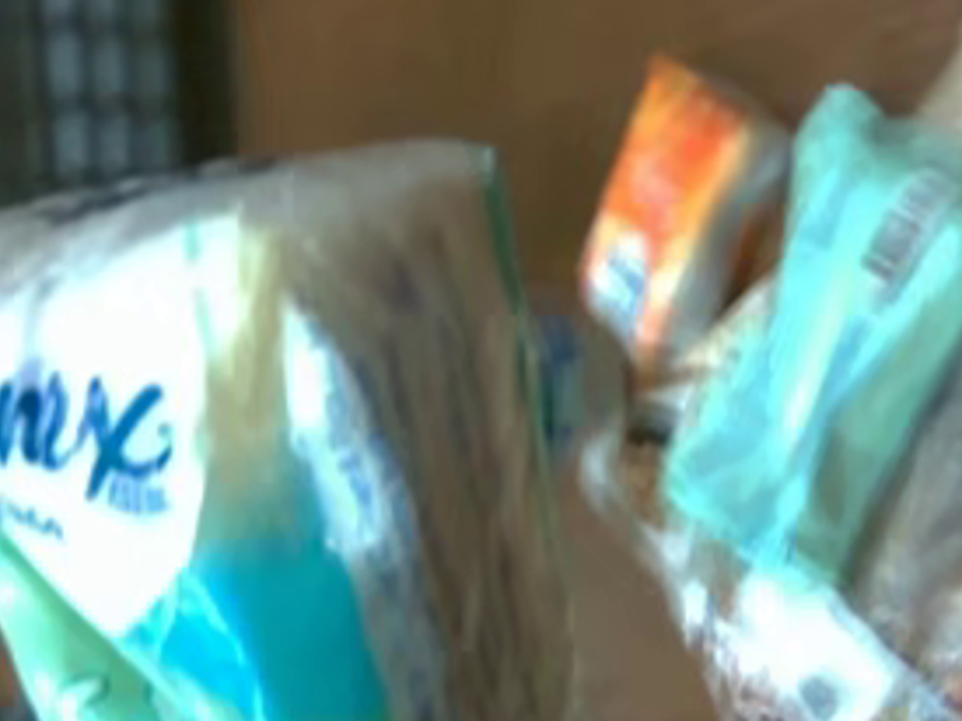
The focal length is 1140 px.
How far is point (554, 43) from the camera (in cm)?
41.4
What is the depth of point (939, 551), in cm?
28.9
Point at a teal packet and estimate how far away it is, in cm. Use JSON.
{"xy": [907, 229], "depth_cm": 27.8}
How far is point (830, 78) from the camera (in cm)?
33.1
